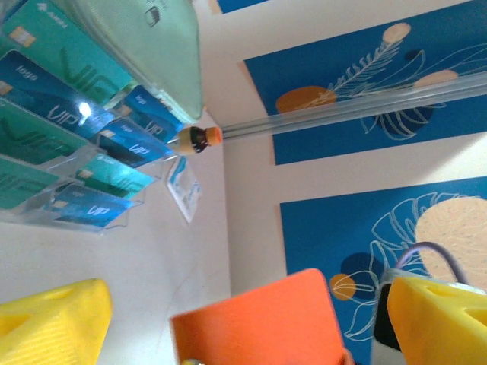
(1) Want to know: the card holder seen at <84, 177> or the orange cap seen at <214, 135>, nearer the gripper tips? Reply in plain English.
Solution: The hand is nearer to either the card holder seen at <84, 177> or the orange cap seen at <214, 135>, and that one is the card holder.
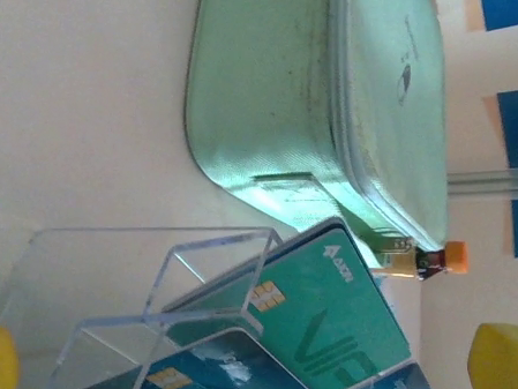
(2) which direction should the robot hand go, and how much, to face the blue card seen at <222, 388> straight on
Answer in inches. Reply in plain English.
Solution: The in-plane displacement between the gripper axis and the blue card seen at <222, 388> amounts to 0.2in to the left and 1.4in down.
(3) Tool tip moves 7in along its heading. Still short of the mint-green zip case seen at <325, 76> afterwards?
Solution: No
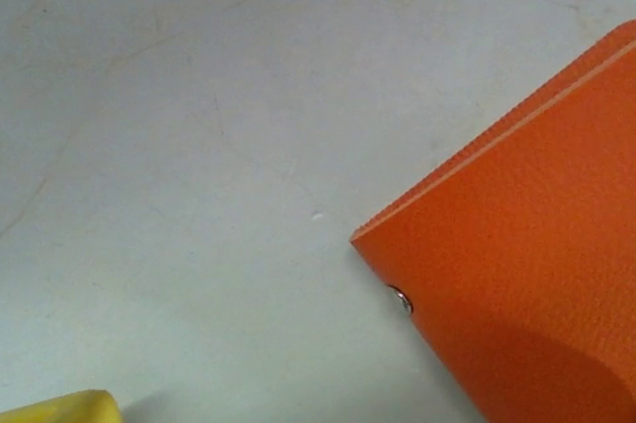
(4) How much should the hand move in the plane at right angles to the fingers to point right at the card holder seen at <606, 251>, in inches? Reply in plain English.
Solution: The horizontal and vertical correction to target the card holder seen at <606, 251> is 1.5in to the right and 1.2in up.
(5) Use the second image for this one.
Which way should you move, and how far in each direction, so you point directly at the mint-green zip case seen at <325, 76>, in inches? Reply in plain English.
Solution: Along its own axes, the gripper should go toward the mint-green zip case seen at <325, 76> by 1.5in to the right and 1.0in up.
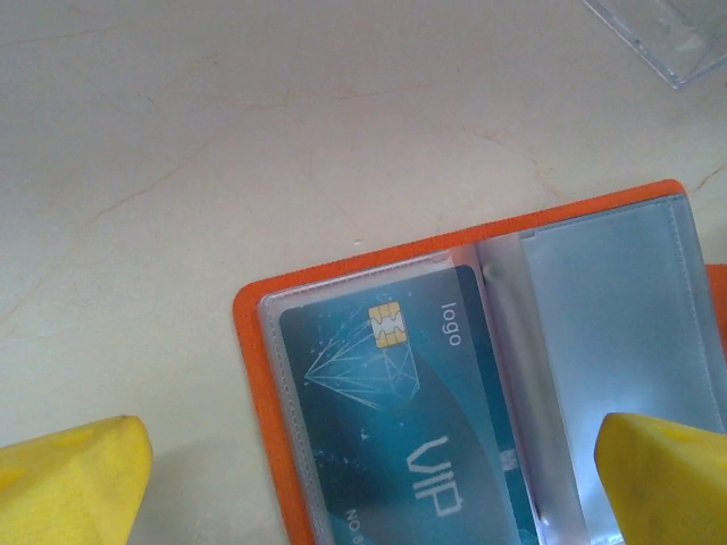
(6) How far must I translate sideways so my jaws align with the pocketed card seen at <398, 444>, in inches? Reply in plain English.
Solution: The lateral shift required before the jaws line up with the pocketed card seen at <398, 444> is 0.3in to the right.
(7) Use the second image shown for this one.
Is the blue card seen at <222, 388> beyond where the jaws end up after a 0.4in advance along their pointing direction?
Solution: Yes
